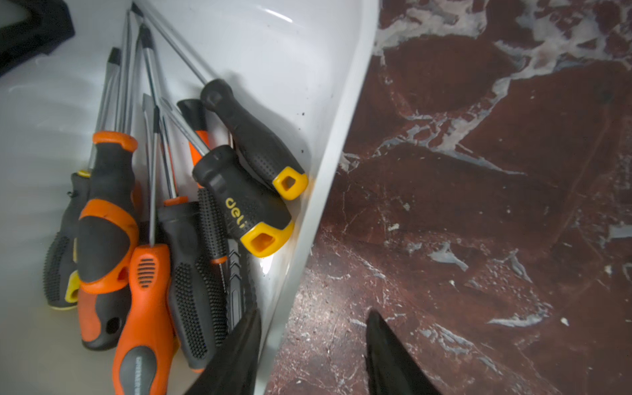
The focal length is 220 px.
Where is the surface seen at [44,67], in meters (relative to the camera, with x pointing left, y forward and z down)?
(0.152, 0.121, -0.068)

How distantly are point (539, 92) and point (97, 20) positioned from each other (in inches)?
10.62

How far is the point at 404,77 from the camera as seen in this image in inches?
5.63

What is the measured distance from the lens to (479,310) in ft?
0.505

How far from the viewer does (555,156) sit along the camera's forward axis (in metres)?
0.143

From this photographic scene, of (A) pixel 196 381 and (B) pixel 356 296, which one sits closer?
(A) pixel 196 381

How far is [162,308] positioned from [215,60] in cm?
13.5

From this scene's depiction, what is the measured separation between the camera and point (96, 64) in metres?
0.134

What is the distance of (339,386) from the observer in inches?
6.44

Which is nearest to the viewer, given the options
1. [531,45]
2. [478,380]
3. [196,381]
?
[196,381]

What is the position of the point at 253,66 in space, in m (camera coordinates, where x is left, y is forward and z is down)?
(0.039, 0.136, -0.075)

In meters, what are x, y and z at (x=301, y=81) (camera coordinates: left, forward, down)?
(0.010, 0.140, -0.068)

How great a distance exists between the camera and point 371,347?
0.088 m

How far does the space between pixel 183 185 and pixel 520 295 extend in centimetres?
22.8

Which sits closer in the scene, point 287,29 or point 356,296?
point 287,29

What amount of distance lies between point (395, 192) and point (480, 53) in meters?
0.094

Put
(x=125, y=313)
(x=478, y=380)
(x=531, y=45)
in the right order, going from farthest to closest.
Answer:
(x=478, y=380) → (x=531, y=45) → (x=125, y=313)

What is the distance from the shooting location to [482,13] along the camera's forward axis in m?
0.138

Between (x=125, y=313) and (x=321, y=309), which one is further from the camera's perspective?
(x=321, y=309)

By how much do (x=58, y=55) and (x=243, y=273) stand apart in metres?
0.156

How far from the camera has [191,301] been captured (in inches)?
4.58

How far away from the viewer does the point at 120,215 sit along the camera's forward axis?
0.116 meters

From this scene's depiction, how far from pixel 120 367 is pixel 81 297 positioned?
41 mm
